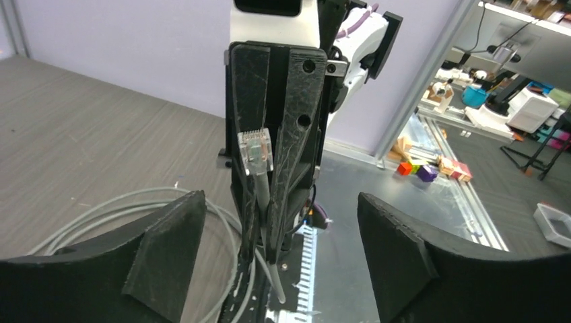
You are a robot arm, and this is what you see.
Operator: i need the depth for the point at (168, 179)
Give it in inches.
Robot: 22.3
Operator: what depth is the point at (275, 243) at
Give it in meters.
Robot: 0.155
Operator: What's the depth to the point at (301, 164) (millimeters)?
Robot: 190
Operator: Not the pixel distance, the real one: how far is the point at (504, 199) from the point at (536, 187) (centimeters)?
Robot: 71.4
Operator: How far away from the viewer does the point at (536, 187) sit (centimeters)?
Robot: 293.6
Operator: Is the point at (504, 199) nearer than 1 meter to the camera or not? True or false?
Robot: False
